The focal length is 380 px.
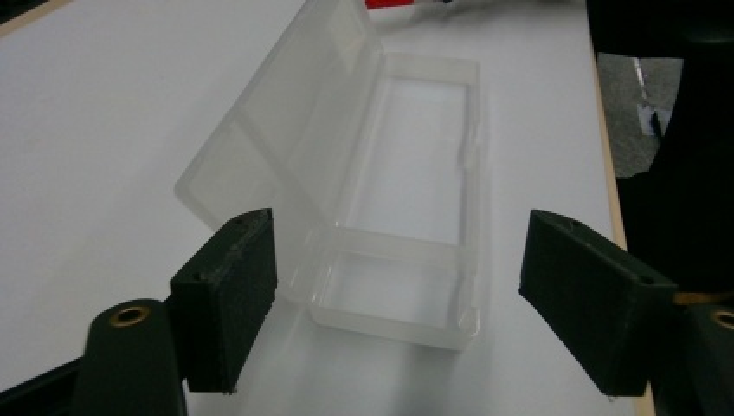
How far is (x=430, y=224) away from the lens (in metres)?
0.211

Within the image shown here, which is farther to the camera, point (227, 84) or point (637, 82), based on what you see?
point (637, 82)

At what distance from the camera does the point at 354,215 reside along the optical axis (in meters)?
0.215

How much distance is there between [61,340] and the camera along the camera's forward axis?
171 millimetres

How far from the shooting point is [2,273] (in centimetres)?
19.3

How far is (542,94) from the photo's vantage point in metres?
0.288

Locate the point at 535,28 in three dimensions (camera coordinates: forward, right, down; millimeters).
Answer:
(355, 160, -171)

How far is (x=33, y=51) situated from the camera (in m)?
0.332

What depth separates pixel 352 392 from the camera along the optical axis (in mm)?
157

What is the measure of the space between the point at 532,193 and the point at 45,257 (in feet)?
0.900

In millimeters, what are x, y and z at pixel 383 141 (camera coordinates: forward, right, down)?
(255, 11, -45)

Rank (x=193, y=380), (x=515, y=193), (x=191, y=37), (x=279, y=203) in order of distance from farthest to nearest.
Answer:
1. (x=191, y=37)
2. (x=515, y=193)
3. (x=279, y=203)
4. (x=193, y=380)

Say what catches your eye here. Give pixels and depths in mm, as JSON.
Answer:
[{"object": "box", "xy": [388, 215], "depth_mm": 215}]

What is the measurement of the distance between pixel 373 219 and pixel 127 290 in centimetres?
13.1

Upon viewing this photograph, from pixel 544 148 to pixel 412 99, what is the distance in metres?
0.100

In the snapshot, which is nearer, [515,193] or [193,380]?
[193,380]

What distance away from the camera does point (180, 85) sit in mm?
298

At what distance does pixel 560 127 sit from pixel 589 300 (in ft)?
0.712
